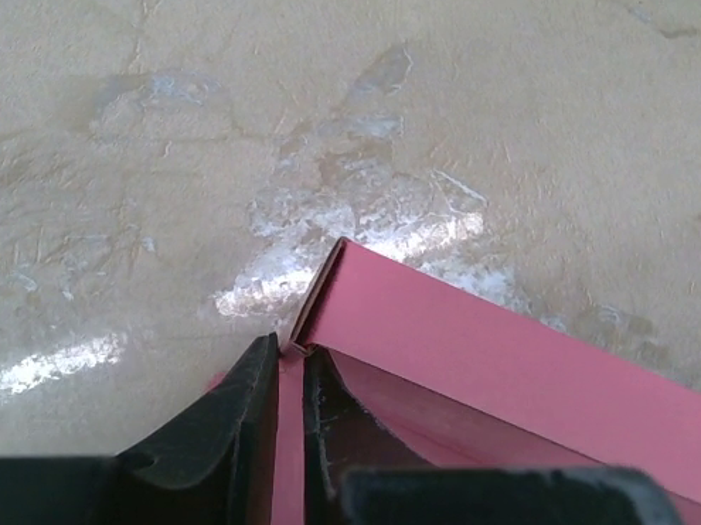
closer to viewer pixel <653, 384> vs pixel <104, 416>: pixel <653, 384>
est. distance pixel <496, 130> to pixel <104, 416>: 17.2 cm
pixel <470, 123> z distance from camera: 21.2 cm
spatial distance pixel <653, 384> to pixel <635, 142>: 12.3 cm
direct distance pixel <470, 123>–pixel <240, 71>: 8.9 cm
viewer distance to pixel <434, 116>: 21.0 cm
depth reading for pixel <240, 71>: 19.9 cm
